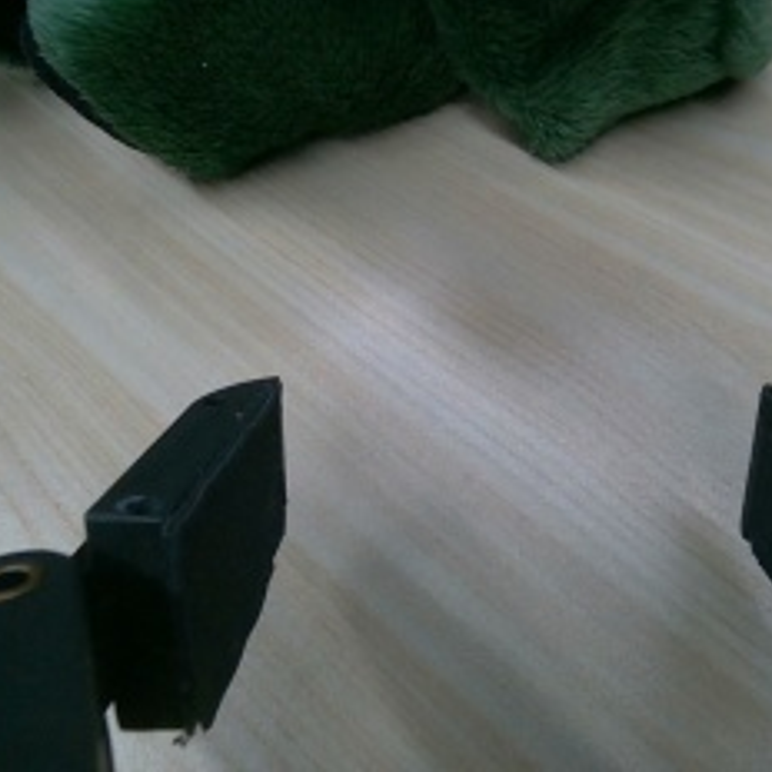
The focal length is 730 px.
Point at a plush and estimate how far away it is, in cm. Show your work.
Location: (224, 64)
Edge pixels: (41, 76), (753, 76)
Apparent size = 753 - 41 = 712 px
Real size ≈ 14.2 cm
Depth = focal length × real size / apparent size = 730 × 14.2 / 712 = 14.6 cm
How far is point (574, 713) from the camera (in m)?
0.10
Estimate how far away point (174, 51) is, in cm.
12.9
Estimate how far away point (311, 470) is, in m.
0.12
